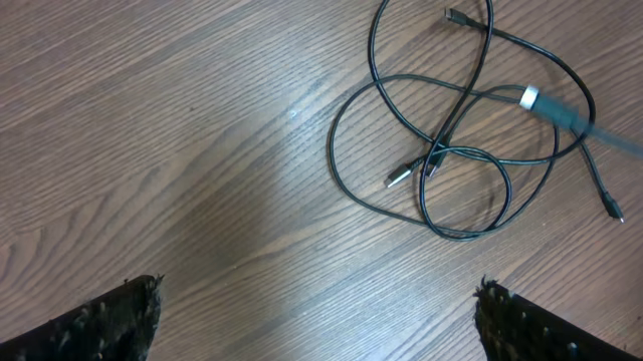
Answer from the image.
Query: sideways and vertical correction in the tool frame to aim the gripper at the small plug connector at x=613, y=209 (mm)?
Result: Move 332mm right and 119mm down.
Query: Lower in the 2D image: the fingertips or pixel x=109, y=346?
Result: In the 2D image, pixel x=109, y=346 appears lower than the fingertips.
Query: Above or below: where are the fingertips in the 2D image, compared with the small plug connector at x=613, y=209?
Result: In the 2D image, the fingertips are below the small plug connector at x=613, y=209.
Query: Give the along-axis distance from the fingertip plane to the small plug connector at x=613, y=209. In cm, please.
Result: Around 25cm to go.
